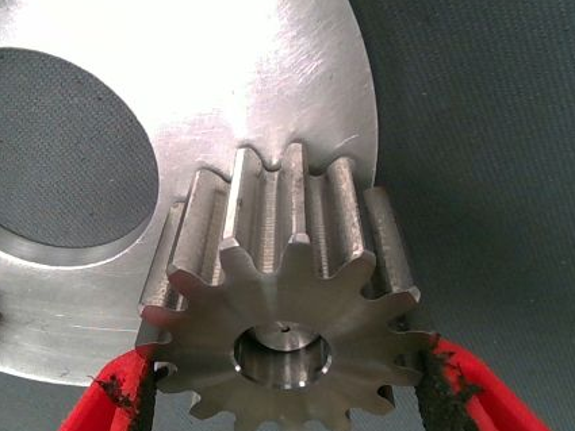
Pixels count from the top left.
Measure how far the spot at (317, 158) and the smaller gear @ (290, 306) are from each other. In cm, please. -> Close to 3.3 cm.
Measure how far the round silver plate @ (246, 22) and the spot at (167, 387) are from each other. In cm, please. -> Close to 6.4 cm.
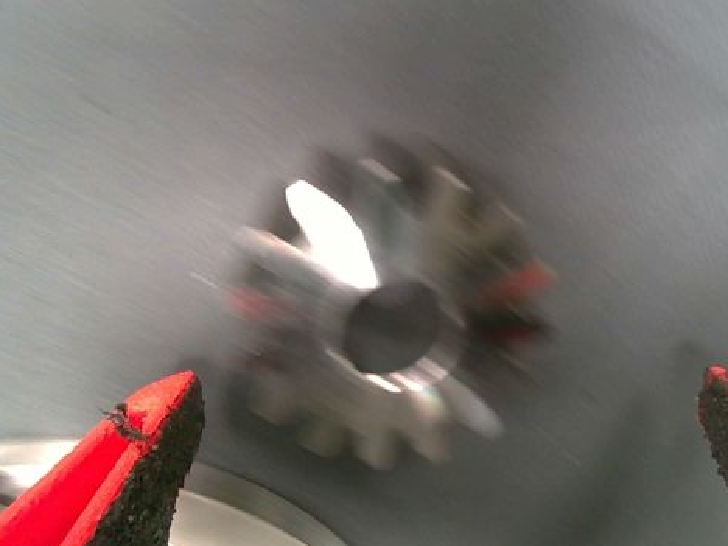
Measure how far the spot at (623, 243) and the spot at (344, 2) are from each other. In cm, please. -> Close to 6.2 cm.
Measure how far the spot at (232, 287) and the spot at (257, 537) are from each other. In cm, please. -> Close to 5.2 cm.
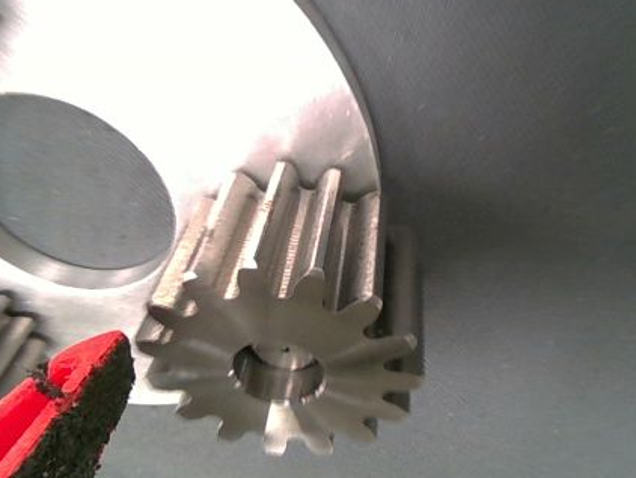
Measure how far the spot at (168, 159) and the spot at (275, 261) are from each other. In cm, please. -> Close to 3.4 cm.
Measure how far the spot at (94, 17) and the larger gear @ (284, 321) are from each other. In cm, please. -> Close to 6.0 cm.
